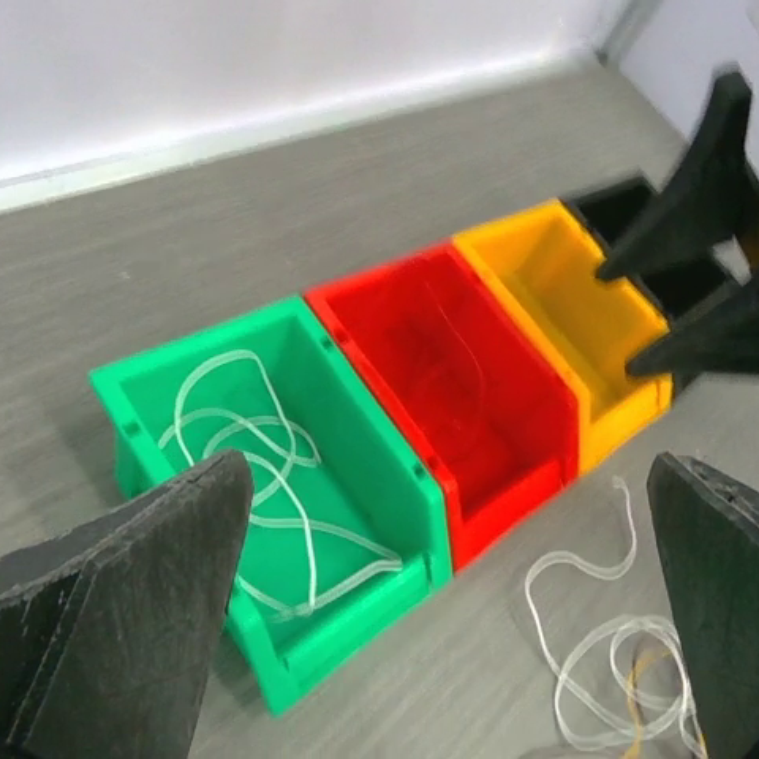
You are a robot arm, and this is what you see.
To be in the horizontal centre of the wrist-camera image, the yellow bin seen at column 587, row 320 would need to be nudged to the left.
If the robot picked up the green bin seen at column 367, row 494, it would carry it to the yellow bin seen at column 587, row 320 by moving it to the right in the frame.
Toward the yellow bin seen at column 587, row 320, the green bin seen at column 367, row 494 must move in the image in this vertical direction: up.
